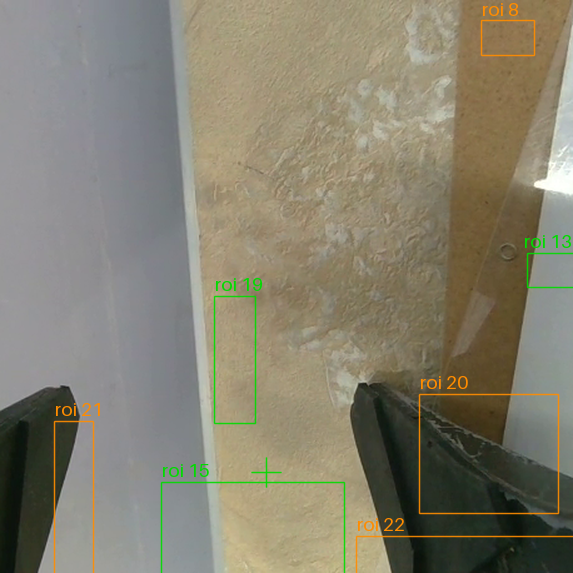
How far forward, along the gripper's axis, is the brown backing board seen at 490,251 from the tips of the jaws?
8 millimetres
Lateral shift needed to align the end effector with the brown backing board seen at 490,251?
Right 62 millimetres
